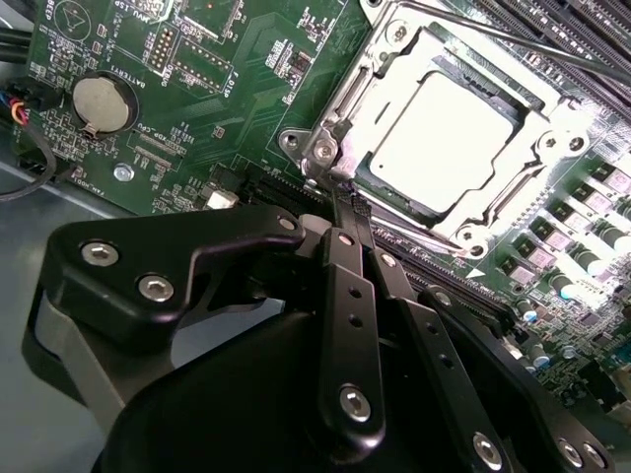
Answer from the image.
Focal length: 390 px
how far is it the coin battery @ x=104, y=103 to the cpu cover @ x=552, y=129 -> 16.3 cm
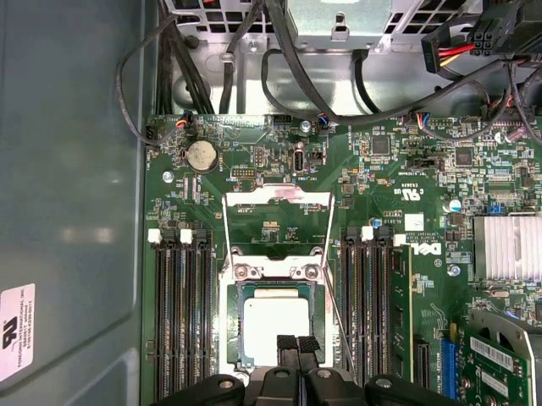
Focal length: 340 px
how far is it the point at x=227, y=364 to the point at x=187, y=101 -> 18.9 cm
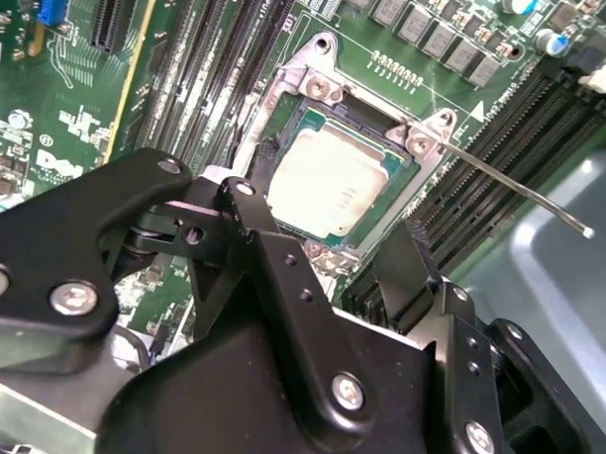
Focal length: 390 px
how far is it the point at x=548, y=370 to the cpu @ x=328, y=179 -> 9.8 cm
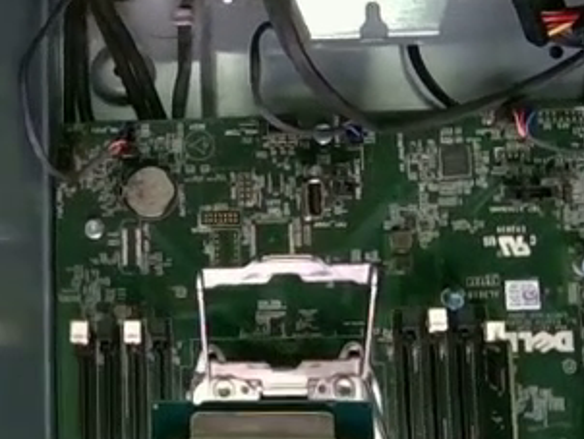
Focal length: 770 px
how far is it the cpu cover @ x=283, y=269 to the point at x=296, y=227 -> 5.1 cm
